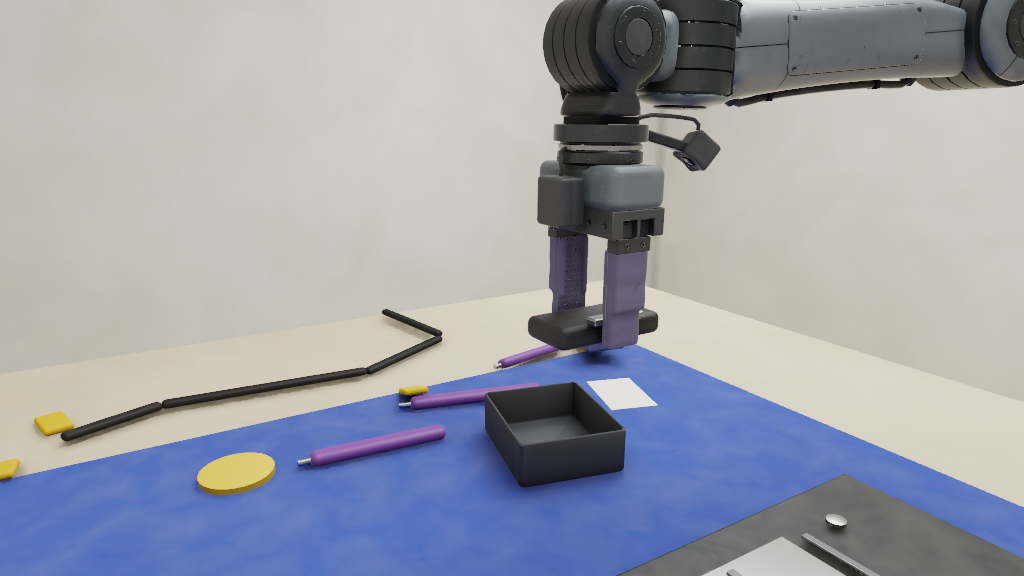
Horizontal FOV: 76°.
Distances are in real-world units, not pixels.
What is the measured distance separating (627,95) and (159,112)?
2.074 meters

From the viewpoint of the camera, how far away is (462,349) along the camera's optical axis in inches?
40.25

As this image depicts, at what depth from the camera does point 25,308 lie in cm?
202.5

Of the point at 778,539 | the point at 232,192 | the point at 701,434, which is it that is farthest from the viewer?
the point at 232,192

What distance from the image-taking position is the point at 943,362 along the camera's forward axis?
7.290 ft

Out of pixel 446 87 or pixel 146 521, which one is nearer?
pixel 146 521

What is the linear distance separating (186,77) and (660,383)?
6.323 ft

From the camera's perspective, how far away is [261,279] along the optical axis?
93.34 inches

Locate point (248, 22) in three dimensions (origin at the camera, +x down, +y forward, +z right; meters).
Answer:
(-0.872, 2.175, -0.865)

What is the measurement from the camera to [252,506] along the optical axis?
0.595 meters

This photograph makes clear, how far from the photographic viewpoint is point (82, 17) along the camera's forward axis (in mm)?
1946

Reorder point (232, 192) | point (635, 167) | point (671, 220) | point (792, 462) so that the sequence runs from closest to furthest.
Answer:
point (635, 167), point (792, 462), point (232, 192), point (671, 220)

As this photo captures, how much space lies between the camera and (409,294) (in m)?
2.687

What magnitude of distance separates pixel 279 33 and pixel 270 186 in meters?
0.513

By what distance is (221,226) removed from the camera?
89.15 inches

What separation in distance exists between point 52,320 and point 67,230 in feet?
0.944

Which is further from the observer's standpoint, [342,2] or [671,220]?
[671,220]

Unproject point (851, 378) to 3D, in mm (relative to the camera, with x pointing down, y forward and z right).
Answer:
(124, 909, 466)

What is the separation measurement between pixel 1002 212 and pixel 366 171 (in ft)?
6.903

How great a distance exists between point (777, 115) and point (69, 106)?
247.5 centimetres

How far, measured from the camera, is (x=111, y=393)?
33.79 inches

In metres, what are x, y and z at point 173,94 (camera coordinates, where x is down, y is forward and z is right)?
(-0.616, 2.108, -1.077)

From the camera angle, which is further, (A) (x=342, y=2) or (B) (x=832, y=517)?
(A) (x=342, y=2)
